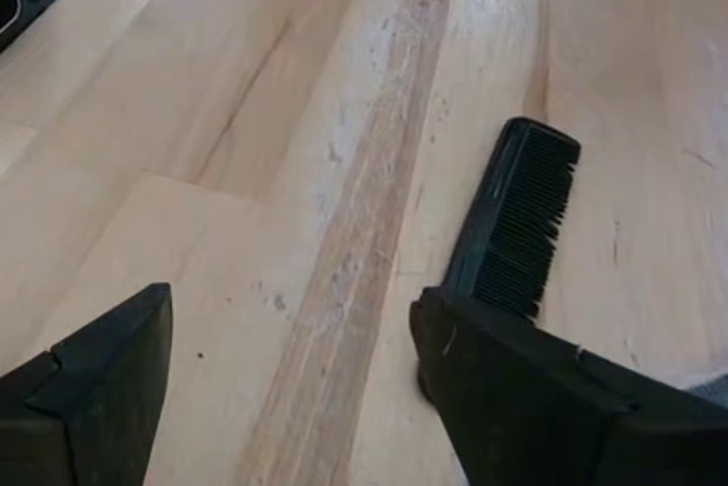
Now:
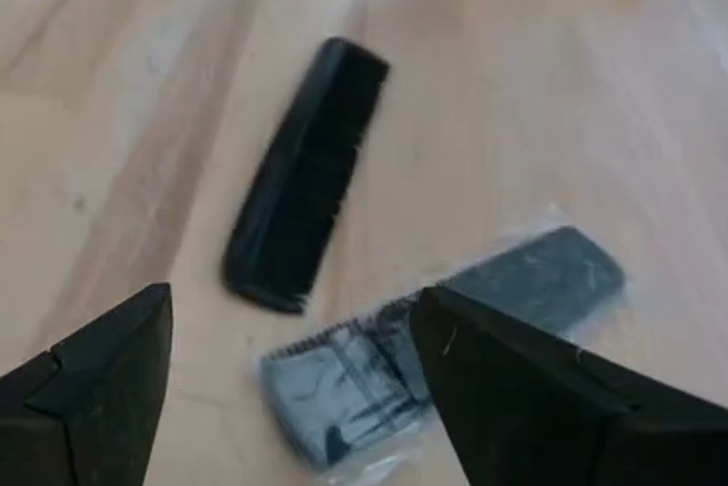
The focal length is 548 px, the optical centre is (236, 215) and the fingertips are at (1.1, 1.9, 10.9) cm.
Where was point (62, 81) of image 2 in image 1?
[252, 172]
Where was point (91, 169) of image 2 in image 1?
[285, 266]
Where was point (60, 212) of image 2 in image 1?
[262, 311]
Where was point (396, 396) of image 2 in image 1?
out of view
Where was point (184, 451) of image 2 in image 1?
out of view
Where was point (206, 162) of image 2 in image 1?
[394, 258]
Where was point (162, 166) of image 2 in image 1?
[352, 262]
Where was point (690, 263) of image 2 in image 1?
out of view
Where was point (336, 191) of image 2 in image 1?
[532, 289]
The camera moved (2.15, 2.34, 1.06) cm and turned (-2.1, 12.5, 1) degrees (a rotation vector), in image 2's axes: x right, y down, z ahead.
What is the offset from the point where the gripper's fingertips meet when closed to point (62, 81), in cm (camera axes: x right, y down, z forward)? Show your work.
In image 1: (252, 172)
Lens distortion: small
With the camera's turn undone = (252, 172) rotated by (2.1, -12.5, -1) degrees = (130, 151)
Parallax in y = 151 - 81 = 70 px
Pixels from centre = 151 - 215 = -64 px
Depth = (focal length * move down - pixels from centre * move ahead) / parallax = (548 * 2.34 - (-64) * 1.06) / 70 = (1282.32 - (-67.84)) / 70 = 1350.16 / 70 = 19.3 cm
Right of the camera = (x - centre x) * depth / focal length = (62 - 236) * 19.3 / 548 = -6.1 cm
Down from the camera = (y - centre y) * depth / focal length = (81 - 215) * 19.3 / 548 = -4.7 cm
Offset = (right, down, depth) - fingertips = (-6.1, -4.7, 19.3) - (1.1, 1.9, 10.9) = (-7.2, -6.6, 8.4) cm
Between the fingers? no
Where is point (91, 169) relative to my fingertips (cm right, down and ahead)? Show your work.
In image 1: (285, 266)
Lens distortion: small
With the camera's turn undone = (285, 266) rotated by (2.1, -12.5, -1) degrees = (166, 246)
Parallax in y = 246 - 169 = 77 px
Pixels from centre = 246 - 215 = 31 px
Depth = (focal length * move down - pixels from centre * move ahead) / parallax = (548 * 2.34 - 31 * 1.06) / 77 = (1282.32 - 32.86) / 77 = 1249.46 / 77 = 16.2 cm
Right of the camera = (x - centre x) * depth / focal length = (91 - 236) * 16.2 / 548 = -4.3 cm
Down from the camera = (y - centre y) * depth / focal length = (169 - 215) * 16.2 / 548 = -1.4 cm
Offset = (right, down, depth) - fingertips = (-4.3, -1.4, 16.2) - (1.1, 1.9, 10.9) = (-5.4, -3.3, 5.3) cm
Between the fingers? no
